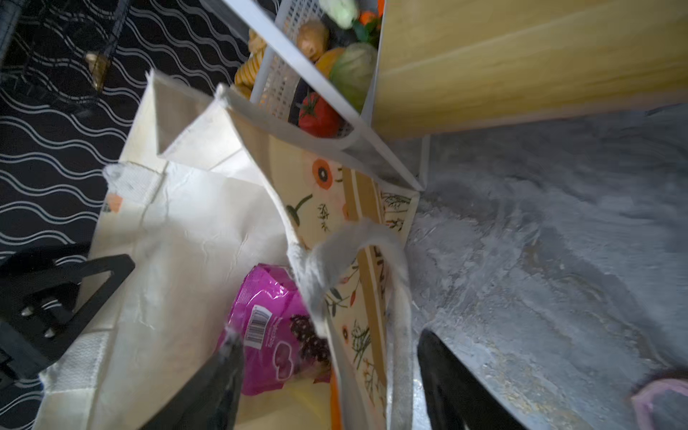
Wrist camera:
Give me the range from the camera to the spot at (88,236). Round it.
48 cm

What's the range from the camera to the spot at (159,138)? Round it.
16 cm

Which is further into the scene, the spot at (232,266) or the spot at (152,222)?
the spot at (232,266)

Can you tell me whether the spot at (198,272) or the spot at (348,69) is closer to the camera?
the spot at (198,272)

